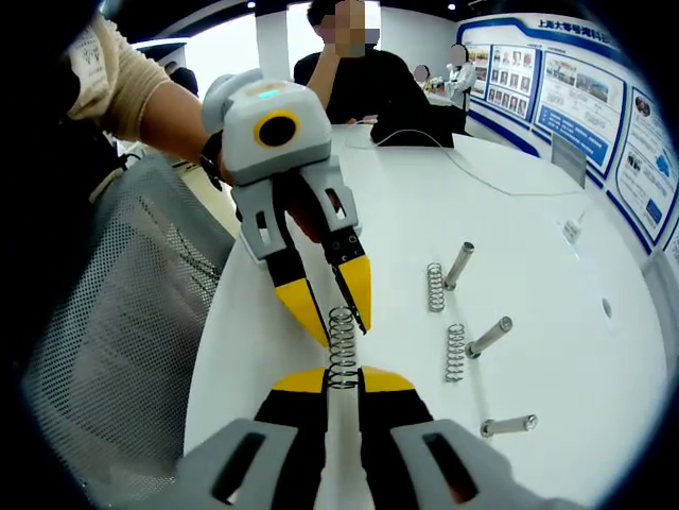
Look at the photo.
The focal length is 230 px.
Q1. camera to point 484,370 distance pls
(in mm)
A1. 157 millimeters.

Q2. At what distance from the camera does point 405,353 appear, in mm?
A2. 176 millimeters.

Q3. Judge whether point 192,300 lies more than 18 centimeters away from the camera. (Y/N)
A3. Y.

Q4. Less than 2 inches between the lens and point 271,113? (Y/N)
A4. N.

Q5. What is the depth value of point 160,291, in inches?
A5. 7.2 inches.

